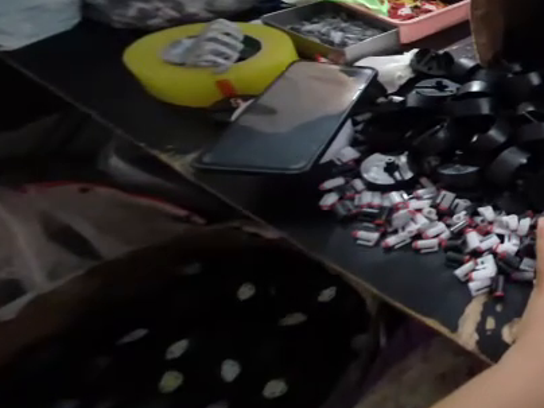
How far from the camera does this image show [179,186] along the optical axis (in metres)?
0.828

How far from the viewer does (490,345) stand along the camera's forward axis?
0.352 m

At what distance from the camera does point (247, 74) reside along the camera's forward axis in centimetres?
51.9

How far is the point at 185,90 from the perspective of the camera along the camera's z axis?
1.813 feet

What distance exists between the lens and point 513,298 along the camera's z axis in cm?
36.4

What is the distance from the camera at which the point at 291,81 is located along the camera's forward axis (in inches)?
30.83
